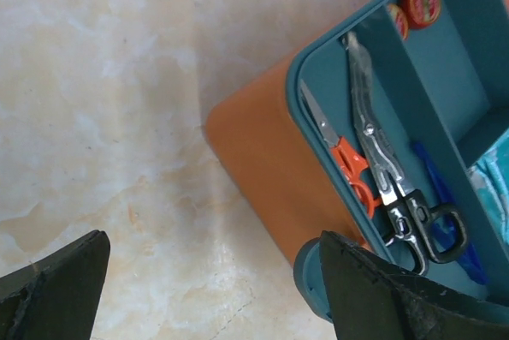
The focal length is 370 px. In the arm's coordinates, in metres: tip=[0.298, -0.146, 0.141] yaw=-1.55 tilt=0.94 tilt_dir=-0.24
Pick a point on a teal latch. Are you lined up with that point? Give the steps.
Teal latch: at (310, 275)
Going straight down, the gripper lands at: (152, 224)
Gap right in the image ≈ 0.060 m
Gap up in the image ≈ -0.020 m
Image right, in the arm's axes = (cos(yaw), sin(yaw)) = (cos(-1.55), sin(-1.55)) = (0.021, -1.000)
Image up, in the arm's axes = (-sin(yaw), cos(yaw)) = (1.000, 0.021)
Move = gap right × image right + gap up × image up = 0.060 × (0.021, -1.000) + (-0.020) × (1.000, 0.021) = (-0.019, -0.060) m
New position = tip + move = (0.298, -0.146) + (-0.019, -0.060) = (0.279, -0.206) m
Length of the move = √((-0.019)² + (-0.060)²) = 0.063 m
Lined up (within 0.02 m)? 0.063 ≥ 0.02, so no
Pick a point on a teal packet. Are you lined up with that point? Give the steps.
Teal packet: at (506, 181)
Going straight down, the gripper lands at: (152, 224)
Gap right in the image ≈ 0.215 m
Gap up in the image ≈ 0.032 m
Image right, in the arm's axes = (cos(yaw), sin(yaw)) = (cos(-1.55), sin(-1.55)) = (0.021, -1.000)
Image up, in the arm's axes = (-sin(yaw), cos(yaw)) = (1.000, 0.021)
Move = gap right × image right + gap up × image up = 0.215 × (0.021, -1.000) + 0.032 × (1.000, 0.021) = (0.037, -0.214) m
New position = tip + move = (0.298, -0.146) + (0.037, -0.214) = (0.335, -0.360) m
Length of the move = √(0.037² + (-0.214)²) = 0.217 m
Lined up (within 0.02 m)? 0.217 ≥ 0.02, so no
